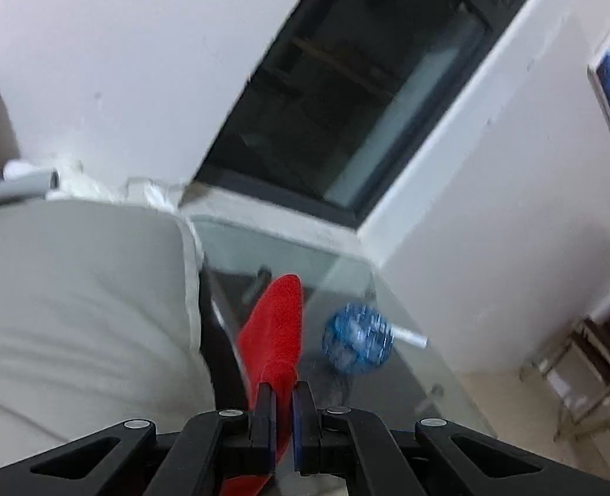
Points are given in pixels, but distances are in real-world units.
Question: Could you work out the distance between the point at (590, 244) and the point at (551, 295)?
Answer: The distance is about 28.3 centimetres.

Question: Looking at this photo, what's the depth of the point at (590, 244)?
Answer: Approximately 154.3 centimetres.

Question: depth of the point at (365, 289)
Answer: Depth: 85.2 centimetres.

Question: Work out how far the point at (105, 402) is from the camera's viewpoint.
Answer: Roughly 29.8 centimetres.

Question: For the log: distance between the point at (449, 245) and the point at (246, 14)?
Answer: Approximately 76.8 centimetres.

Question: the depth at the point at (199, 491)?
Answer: I'd estimate 6.2 centimetres.

